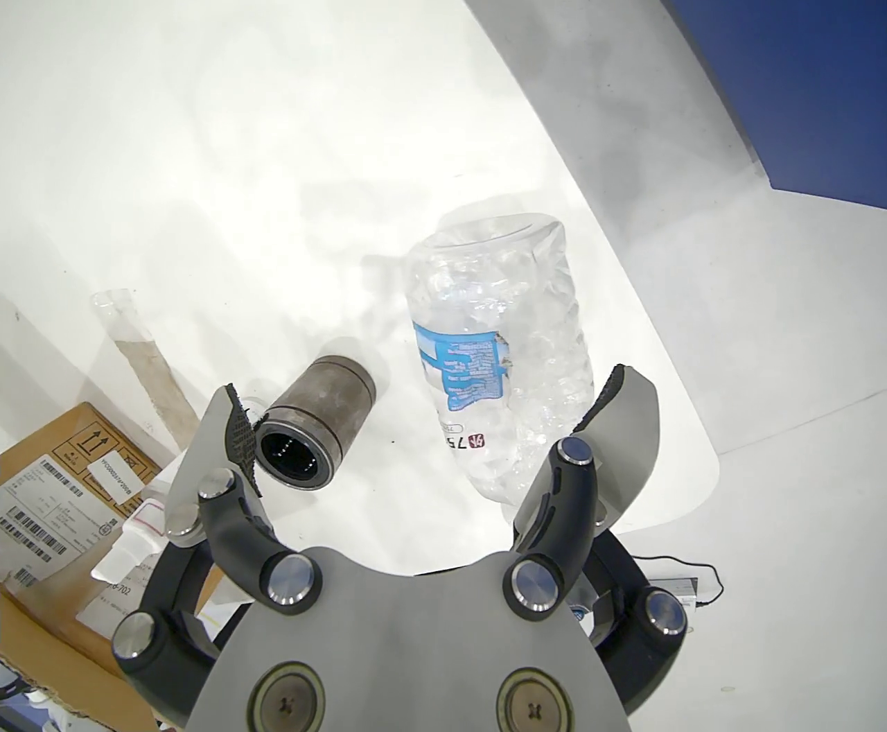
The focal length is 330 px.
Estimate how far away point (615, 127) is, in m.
0.63
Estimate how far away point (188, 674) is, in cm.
5.8
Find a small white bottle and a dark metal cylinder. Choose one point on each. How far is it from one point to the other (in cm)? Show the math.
Small white bottle: at (120, 547), depth ≈ 17.0 cm
Dark metal cylinder: at (320, 422), depth ≈ 17.8 cm
Difference in the image plane ≈ 12.0 cm
Depth difference = 17.8 − 17.0 = 0.8 cm
Distance = √(difference in the image plane² + depth difference²) = √(12.0² + 0.8²) = 12.0 cm
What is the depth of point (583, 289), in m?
0.16
